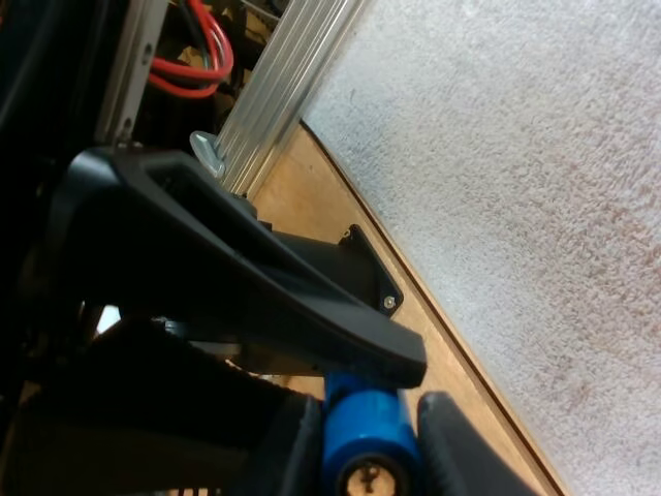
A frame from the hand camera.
From the viewpoint of this photo, the point at (277, 51) is five hundred forty-eight millimetres away.
From the viewpoint of this photo, the point at (322, 219) is four hundred ninety-two millimetres away.
From the viewpoint of this photo, the point at (427, 217) is four hundred five millimetres away.
From the viewpoint of this photo, the point at (254, 367) is four hundred seven millimetres away.
From the viewpoint of this photo, the point at (316, 165) is five hundred nine millimetres away.
From the viewpoint of this photo, the point at (442, 23) is four hundred twenty-three millimetres away.
The depth of the point at (418, 36) is four hundred thirty-nine millimetres.
